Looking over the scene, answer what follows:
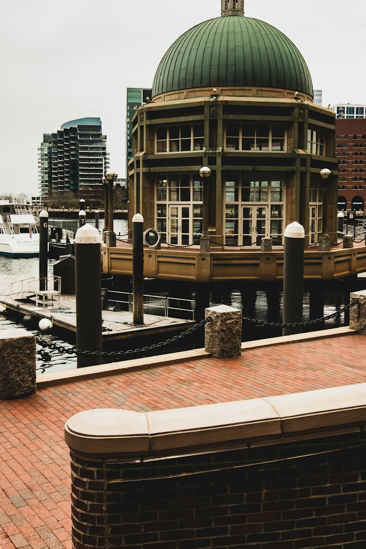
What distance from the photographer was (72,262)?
1187 inches

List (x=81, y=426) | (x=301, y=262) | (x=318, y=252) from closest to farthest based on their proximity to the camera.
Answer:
(x=81, y=426) → (x=301, y=262) → (x=318, y=252)

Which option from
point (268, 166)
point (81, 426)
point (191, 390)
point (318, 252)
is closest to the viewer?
point (81, 426)

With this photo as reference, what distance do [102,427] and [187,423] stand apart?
2.02 feet

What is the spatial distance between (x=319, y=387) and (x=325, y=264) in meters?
14.2

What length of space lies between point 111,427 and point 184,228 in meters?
25.7

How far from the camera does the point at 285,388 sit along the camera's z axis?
28.3 feet

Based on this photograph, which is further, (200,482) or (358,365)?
(358,365)

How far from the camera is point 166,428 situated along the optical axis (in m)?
3.93

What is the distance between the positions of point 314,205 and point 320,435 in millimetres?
28147

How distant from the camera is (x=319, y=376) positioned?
922 centimetres

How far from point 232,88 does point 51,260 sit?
34.4 metres

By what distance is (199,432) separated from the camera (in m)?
3.96

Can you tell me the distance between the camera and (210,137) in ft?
87.6

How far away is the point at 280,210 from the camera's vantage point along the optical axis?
29019mm

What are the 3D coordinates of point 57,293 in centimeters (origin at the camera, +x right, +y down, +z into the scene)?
(-626, 94, 2718)

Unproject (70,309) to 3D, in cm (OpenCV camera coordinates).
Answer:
(-535, 164, 2601)

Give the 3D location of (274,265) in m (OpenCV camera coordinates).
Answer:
(3.76, -0.38, 21.97)

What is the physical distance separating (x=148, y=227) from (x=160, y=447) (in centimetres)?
2684

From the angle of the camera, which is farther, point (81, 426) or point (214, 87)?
point (214, 87)

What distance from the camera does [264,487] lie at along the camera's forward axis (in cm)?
424

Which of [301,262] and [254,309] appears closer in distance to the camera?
[301,262]

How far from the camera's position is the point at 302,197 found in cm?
2838
